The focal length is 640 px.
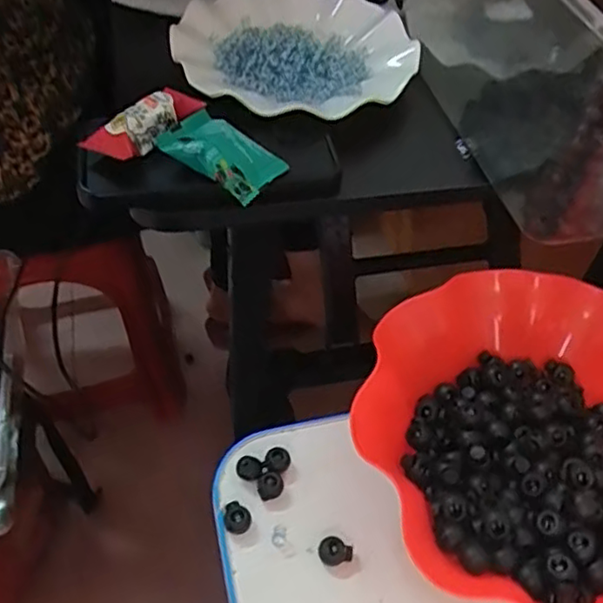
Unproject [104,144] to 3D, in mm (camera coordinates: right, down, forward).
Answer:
(-123, -98, 398)

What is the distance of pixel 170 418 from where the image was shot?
3.524 ft

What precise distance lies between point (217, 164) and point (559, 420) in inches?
10.31

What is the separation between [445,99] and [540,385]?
21.5cm

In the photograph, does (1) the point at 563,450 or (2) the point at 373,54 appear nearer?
(1) the point at 563,450

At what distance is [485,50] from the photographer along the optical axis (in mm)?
498

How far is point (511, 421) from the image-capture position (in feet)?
1.310

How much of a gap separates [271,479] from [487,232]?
34.3 centimetres

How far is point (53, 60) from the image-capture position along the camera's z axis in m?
0.645

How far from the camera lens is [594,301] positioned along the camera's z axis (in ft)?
1.378

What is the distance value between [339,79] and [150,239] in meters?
0.758

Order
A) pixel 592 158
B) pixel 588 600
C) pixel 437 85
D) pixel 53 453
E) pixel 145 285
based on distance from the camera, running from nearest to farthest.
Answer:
pixel 588 600 → pixel 592 158 → pixel 437 85 → pixel 53 453 → pixel 145 285

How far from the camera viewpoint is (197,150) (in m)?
0.383

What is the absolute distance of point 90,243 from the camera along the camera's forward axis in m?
0.808

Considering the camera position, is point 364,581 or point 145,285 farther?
point 145,285

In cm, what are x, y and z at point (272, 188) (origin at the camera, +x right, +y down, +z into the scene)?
(-1.8, -7.0, 39.2)

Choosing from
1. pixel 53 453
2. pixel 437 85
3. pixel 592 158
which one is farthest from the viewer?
pixel 53 453

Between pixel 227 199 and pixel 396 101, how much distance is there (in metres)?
0.151

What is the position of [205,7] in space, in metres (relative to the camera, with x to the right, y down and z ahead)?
(-0.076, -0.234, 0.505)

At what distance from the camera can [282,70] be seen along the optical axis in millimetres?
463

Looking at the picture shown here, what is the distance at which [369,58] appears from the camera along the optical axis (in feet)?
1.638

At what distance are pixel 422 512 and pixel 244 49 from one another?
13.82 inches

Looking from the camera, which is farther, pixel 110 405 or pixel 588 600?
pixel 110 405
